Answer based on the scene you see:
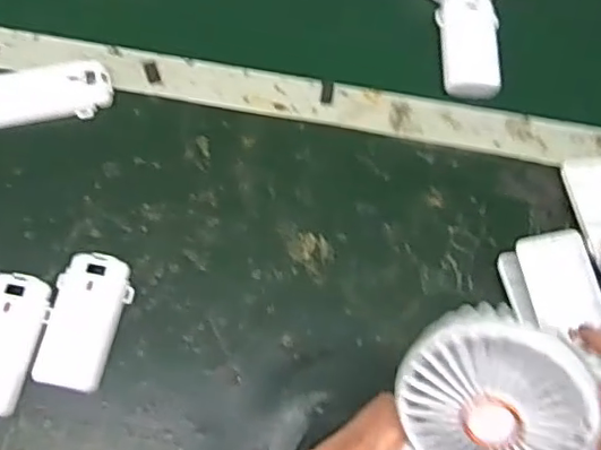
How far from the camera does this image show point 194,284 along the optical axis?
462mm

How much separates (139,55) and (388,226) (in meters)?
0.25

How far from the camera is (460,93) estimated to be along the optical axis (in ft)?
1.84

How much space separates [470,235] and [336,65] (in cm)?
34.1

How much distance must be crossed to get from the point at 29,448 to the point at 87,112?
0.26 metres

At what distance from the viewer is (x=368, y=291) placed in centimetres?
46.6

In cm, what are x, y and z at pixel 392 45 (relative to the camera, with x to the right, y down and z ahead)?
(10.4, -20.5, 74.8)

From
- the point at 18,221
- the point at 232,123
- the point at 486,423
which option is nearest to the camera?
the point at 486,423

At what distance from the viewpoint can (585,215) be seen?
492mm

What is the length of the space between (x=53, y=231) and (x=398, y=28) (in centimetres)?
45.9

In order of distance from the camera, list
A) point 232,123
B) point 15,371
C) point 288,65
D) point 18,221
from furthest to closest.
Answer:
point 288,65, point 232,123, point 18,221, point 15,371

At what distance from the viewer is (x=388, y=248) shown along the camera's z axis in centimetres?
48.3

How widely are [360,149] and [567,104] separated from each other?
56.7cm

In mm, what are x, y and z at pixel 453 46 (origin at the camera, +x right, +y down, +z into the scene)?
(132, -154, 568)

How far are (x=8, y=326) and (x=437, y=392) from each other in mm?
292

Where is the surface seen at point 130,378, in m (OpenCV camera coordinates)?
(-0.115, 0.104, 0.430)

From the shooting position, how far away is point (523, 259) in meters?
0.46

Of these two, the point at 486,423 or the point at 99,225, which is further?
the point at 99,225

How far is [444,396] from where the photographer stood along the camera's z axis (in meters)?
0.30

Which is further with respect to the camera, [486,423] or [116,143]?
[116,143]

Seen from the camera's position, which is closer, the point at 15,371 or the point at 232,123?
the point at 15,371

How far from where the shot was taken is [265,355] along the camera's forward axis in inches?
17.40

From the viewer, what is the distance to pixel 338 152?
1.697 feet
